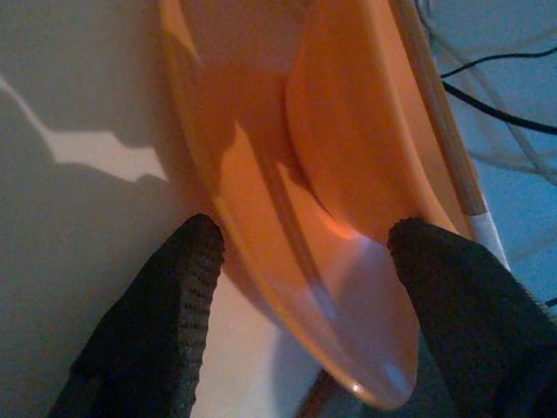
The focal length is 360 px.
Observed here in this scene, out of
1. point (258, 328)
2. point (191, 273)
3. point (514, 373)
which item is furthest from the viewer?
point (258, 328)

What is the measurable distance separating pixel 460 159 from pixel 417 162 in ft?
0.082

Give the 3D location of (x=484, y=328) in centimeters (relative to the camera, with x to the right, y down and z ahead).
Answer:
(3.7, 2.2, 6.5)

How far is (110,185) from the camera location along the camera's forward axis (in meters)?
0.089

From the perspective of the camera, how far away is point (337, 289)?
149 mm

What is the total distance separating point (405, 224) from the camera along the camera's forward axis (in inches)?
3.84

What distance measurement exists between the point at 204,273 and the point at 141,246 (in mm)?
17

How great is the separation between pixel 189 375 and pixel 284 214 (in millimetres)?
75

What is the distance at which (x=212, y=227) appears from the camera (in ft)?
0.320

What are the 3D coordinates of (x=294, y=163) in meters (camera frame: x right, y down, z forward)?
(0.006, -0.019, 0.150)

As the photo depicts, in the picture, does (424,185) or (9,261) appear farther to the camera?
(424,185)

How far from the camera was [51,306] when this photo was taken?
7.2 centimetres

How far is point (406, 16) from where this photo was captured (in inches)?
4.22

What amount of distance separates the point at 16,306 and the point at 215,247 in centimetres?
4.6

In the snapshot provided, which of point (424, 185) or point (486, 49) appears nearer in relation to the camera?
point (424, 185)

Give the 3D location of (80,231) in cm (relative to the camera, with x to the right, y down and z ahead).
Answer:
(-4.6, 0.5, 8.0)

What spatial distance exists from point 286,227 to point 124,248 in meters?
0.064

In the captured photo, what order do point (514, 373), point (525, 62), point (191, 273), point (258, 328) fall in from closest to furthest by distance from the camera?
point (514, 373)
point (191, 273)
point (258, 328)
point (525, 62)

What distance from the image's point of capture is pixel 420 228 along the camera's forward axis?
9.3cm

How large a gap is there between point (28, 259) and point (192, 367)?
0.040 meters

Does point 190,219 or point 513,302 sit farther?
point 190,219

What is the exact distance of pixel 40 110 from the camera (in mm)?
82

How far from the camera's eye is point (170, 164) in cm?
10.2
